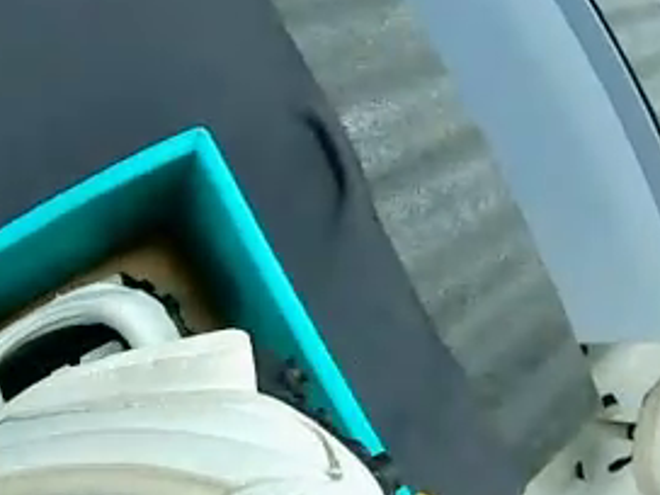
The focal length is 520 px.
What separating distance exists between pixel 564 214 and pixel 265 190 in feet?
1.943

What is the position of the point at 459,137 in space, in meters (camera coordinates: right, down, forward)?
(0.108, -0.096, 0.421)

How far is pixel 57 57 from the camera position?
1.025 ft

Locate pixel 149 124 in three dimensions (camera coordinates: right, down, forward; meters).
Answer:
(-0.124, -0.085, 0.330)

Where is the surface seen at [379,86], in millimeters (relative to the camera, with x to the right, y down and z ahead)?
(38, -131, 399)

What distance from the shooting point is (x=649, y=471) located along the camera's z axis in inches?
35.21

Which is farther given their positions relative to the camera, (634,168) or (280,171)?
(634,168)

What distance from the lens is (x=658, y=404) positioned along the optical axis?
0.938 meters

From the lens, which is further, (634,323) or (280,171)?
(634,323)

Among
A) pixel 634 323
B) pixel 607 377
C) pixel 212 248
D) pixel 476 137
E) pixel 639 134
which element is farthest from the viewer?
pixel 607 377

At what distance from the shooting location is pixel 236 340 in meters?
0.139

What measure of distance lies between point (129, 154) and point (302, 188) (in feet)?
0.402

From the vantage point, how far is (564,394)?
0.420m

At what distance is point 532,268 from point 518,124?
16.44 inches

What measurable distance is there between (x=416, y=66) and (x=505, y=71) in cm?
39.0

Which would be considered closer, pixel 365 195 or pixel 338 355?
pixel 338 355

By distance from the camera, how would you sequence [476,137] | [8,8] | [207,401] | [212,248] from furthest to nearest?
[476,137], [8,8], [212,248], [207,401]

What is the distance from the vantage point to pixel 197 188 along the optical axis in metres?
0.224

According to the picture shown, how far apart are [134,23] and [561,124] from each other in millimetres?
602

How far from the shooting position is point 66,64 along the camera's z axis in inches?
12.38

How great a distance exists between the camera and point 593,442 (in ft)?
4.585

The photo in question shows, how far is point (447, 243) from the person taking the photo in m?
0.398

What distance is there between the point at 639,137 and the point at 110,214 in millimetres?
643
